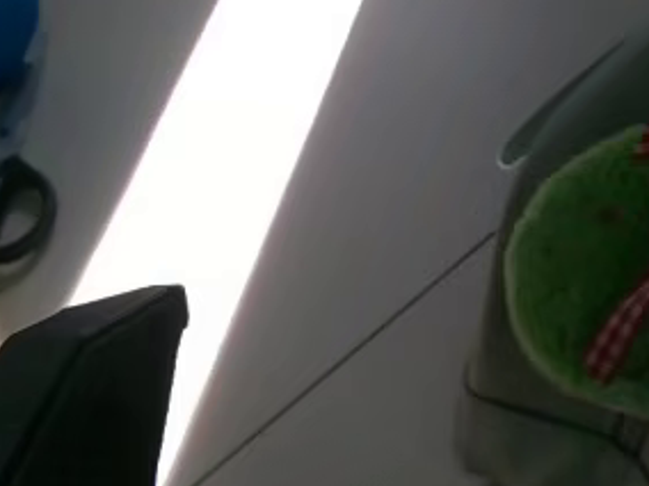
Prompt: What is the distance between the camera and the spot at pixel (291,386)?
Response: 340 mm.

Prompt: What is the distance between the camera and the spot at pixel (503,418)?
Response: 235 mm.

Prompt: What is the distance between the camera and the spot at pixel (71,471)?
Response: 72 mm.

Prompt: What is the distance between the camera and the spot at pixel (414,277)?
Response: 365 mm.

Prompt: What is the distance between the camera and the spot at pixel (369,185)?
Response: 404 mm.

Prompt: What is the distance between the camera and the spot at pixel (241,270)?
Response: 381 mm.

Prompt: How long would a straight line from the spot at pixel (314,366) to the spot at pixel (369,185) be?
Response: 97 mm.

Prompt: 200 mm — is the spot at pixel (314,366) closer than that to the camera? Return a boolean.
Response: False

